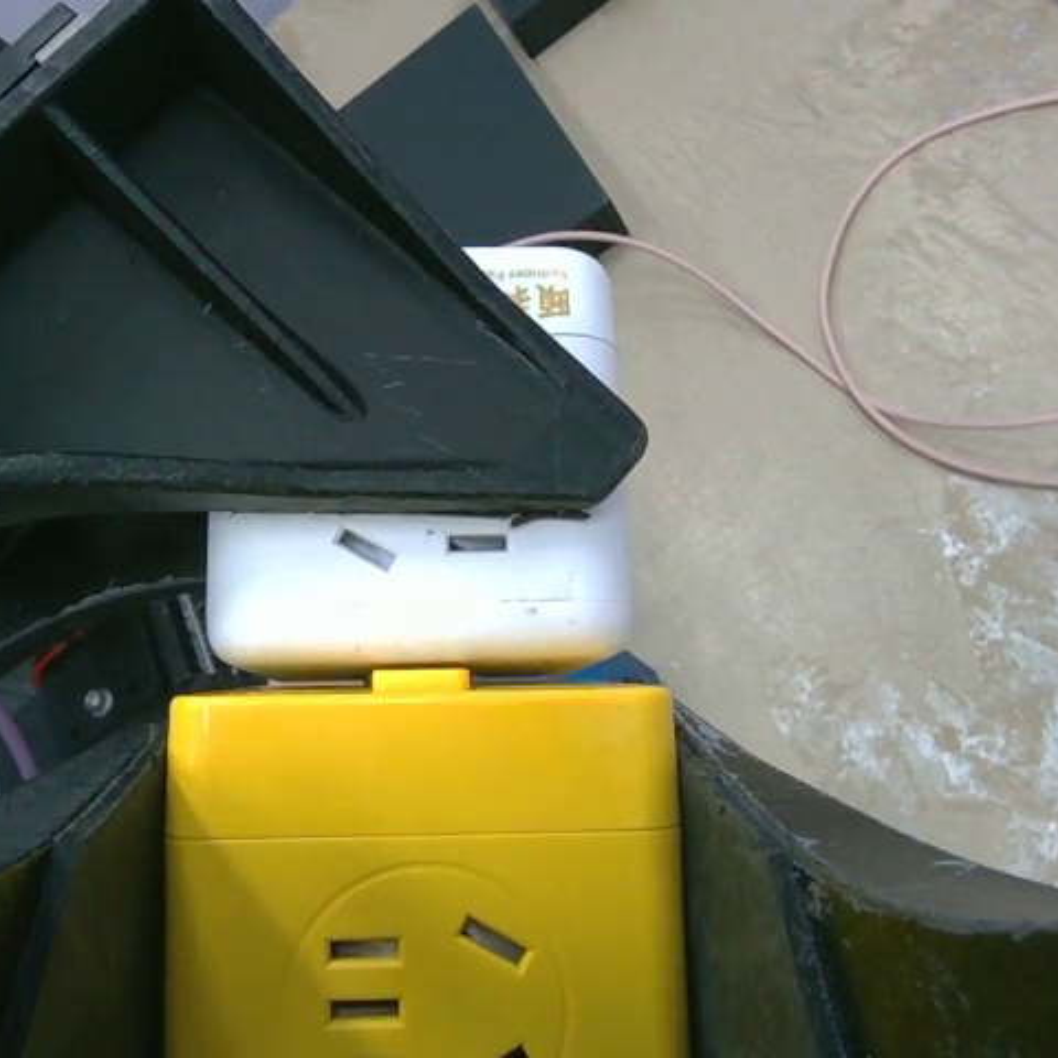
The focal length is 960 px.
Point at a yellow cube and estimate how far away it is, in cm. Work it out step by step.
Location: (426, 836)
Opposite edges: (166, 864), (679, 864)
Span in pixels = 679 - 166 = 513 px
Real span ≈ 5.5 cm
Depth = focal length × real span / span in pixels = 960 × 5.5 / 513 = 10.3 cm
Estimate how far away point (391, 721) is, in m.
0.103
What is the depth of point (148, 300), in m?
0.115
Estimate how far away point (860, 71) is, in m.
0.383
